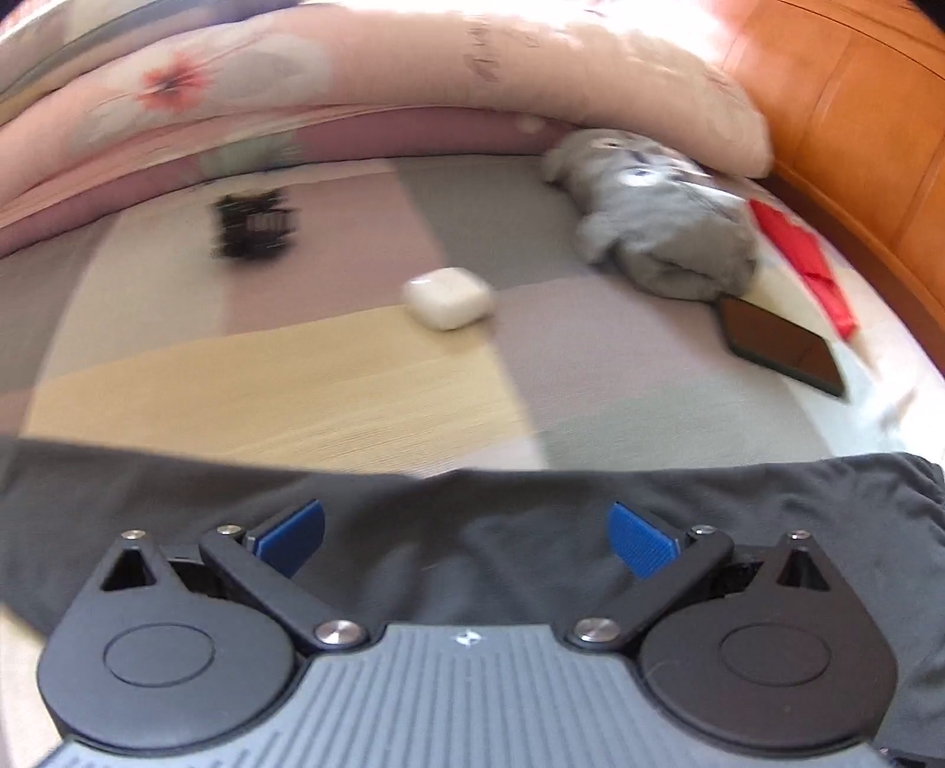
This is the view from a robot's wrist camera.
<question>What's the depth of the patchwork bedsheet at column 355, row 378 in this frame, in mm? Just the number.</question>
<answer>252</answer>
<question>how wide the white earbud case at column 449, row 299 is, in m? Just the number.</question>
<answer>0.058</answer>
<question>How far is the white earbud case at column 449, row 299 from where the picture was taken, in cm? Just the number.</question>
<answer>28.1</answer>
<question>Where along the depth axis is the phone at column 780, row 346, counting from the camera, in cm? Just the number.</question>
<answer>31.7</answer>
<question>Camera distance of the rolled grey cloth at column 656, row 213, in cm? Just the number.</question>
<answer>31.0</answer>
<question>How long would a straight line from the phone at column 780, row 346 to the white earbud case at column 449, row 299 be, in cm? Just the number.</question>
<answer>29.0</answer>
